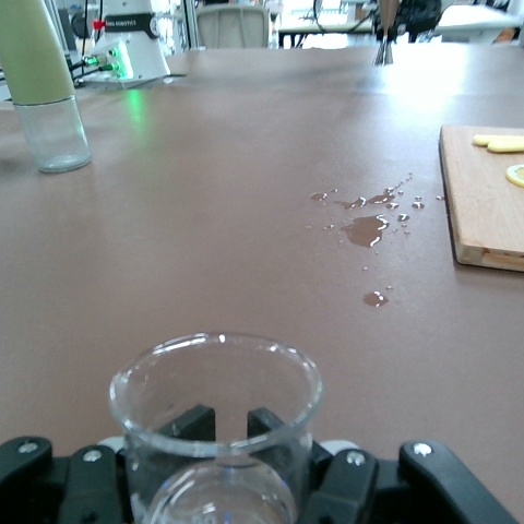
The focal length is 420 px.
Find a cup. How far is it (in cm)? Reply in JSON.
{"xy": [215, 408], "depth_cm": 14.4}
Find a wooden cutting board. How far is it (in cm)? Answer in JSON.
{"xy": [509, 226], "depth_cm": 32.7}
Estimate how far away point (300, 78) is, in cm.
101.1
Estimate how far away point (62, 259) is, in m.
0.351
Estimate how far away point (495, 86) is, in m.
0.841
